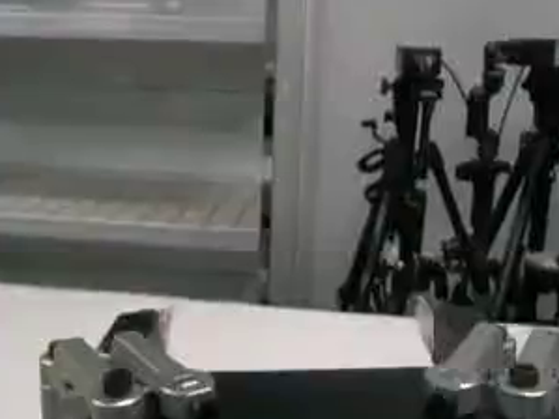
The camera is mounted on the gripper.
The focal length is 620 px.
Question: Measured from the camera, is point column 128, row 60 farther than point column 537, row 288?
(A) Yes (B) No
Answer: (A) Yes

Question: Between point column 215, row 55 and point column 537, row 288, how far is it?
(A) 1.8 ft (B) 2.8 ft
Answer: (B) 2.8 ft

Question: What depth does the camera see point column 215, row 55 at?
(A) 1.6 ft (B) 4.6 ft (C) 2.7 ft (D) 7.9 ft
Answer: (B) 4.6 ft

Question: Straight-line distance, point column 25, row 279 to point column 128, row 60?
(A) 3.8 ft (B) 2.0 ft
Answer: (B) 2.0 ft

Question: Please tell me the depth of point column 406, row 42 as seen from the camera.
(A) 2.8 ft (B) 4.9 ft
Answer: (B) 4.9 ft

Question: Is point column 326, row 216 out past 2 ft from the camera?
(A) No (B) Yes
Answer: (B) Yes

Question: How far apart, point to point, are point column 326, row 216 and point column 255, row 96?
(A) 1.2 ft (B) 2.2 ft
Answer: (A) 1.2 ft

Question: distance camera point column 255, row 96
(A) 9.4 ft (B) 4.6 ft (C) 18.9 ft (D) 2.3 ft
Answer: (B) 4.6 ft

